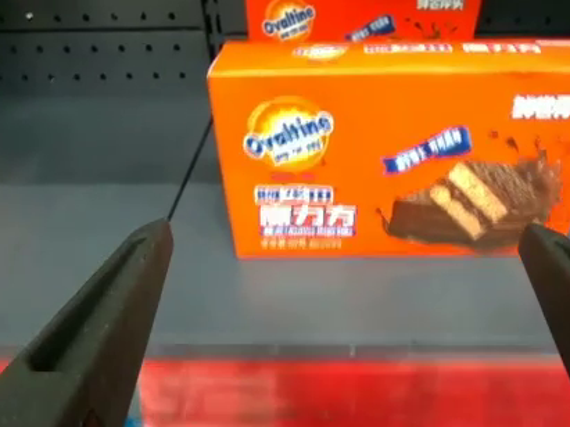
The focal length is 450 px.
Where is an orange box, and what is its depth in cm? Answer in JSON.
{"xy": [404, 147], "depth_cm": 21.6}
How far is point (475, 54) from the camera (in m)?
0.202
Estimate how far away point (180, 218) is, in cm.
28.9
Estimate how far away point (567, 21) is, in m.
0.400
